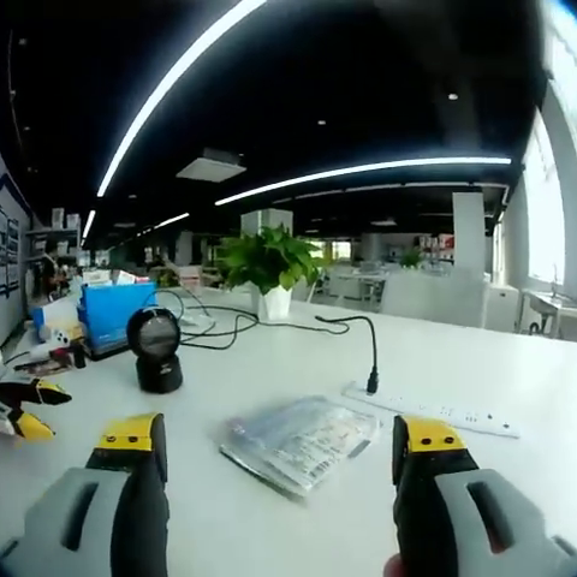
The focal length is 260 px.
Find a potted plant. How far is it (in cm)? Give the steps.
Pixel: (269, 259)
Endpoints: (233, 238), (293, 286)
Size in the image = √((293 − 233)² + (286 − 238)²) = 77 px
Real size ≈ 25.2 cm
Depth = focal length × real size ÷ size in the image = 260 × 25.2 ÷ 77 = 85.1 cm
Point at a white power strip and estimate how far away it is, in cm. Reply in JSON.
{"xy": [479, 421], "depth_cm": 25.3}
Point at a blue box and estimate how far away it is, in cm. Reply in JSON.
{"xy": [107, 309], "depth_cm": 56.0}
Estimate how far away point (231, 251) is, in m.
0.789
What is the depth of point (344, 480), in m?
0.202
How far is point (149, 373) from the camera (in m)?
0.350
